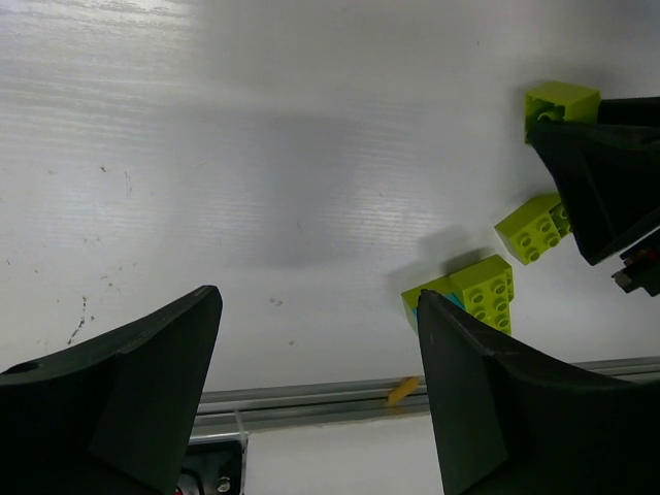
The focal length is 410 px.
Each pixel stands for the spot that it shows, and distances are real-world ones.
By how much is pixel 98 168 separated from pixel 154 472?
169 millimetres

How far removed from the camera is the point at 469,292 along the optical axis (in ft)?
0.868

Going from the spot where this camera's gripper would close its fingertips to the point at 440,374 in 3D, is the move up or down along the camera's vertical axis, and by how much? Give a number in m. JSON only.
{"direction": "down", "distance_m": 0.018}

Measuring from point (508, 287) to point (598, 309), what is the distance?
138 mm

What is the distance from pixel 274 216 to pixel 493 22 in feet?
0.536

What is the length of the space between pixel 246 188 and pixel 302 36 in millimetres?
86

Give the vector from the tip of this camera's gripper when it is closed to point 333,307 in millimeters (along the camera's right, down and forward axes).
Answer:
(9, 24, 143)

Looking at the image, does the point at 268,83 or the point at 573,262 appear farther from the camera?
the point at 573,262

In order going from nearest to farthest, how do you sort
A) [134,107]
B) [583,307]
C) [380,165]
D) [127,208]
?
1. [134,107]
2. [127,208]
3. [380,165]
4. [583,307]

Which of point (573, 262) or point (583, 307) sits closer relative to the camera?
point (573, 262)

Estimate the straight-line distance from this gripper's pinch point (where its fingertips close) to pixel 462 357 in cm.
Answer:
6.6

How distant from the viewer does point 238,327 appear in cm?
28.2

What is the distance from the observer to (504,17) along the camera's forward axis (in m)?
0.219

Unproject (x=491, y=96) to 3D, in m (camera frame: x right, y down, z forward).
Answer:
(0.096, -0.092, 0.240)

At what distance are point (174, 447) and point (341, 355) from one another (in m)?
0.217

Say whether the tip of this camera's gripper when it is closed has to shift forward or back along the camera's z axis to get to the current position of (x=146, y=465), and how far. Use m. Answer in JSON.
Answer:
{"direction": "back", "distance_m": 0.056}

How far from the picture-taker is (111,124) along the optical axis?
202 mm

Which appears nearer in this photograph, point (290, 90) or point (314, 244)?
point (290, 90)

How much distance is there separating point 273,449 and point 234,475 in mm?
45

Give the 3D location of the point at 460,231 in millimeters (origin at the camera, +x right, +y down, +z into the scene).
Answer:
(92, -14, 285)

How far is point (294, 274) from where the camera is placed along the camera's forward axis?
271 mm

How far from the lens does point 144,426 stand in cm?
9.2

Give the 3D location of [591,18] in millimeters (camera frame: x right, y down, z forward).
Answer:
(150, -134, 230)

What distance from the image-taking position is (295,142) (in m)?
0.227

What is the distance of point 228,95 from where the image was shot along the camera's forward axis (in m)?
0.208

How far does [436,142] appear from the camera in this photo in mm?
247

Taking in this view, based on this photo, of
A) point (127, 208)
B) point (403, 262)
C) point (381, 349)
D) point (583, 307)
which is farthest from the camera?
point (583, 307)
